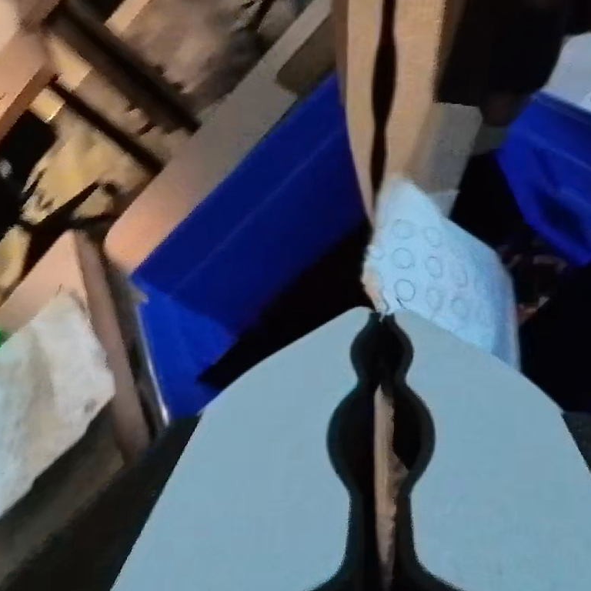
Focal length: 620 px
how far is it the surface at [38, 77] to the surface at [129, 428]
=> About 145.8 centimetres.
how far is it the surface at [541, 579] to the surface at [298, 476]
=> About 3.4 centimetres.
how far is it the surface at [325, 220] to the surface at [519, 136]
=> About 15.6 centimetres.
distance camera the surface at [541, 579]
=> About 6.4 centimetres.
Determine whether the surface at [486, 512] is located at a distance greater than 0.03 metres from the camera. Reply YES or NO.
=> YES.
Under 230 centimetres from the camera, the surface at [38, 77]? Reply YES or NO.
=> YES.
